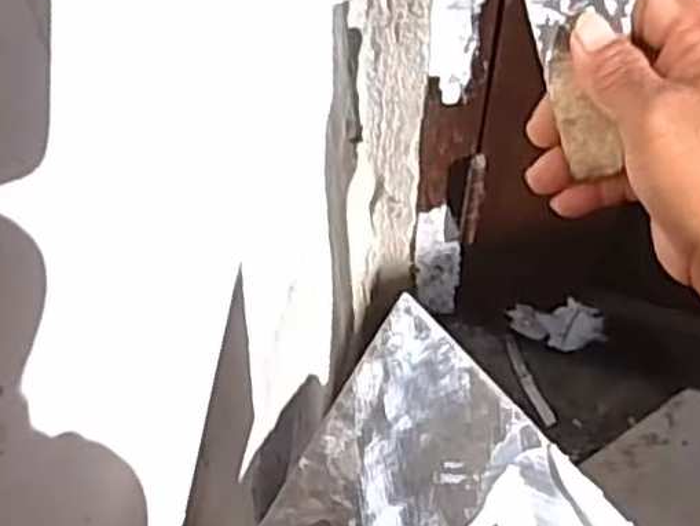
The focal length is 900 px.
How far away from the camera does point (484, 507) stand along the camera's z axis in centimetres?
24.9

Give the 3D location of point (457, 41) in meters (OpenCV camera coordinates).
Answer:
(0.068, -0.135, 0.588)

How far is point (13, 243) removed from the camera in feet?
0.572

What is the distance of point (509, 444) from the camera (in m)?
0.251

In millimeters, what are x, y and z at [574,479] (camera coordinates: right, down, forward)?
(62, 60, 239)

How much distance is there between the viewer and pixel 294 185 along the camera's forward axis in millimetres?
553

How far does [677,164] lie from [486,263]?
1.697 ft

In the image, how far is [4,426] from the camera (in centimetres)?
17.9

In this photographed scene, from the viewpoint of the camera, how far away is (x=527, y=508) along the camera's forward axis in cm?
24.4

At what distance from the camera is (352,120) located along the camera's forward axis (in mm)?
635

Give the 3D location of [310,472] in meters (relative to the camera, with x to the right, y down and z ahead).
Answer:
(-0.013, 0.067, 0.278)

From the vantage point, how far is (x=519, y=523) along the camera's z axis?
243mm

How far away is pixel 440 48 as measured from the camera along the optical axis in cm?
59.4
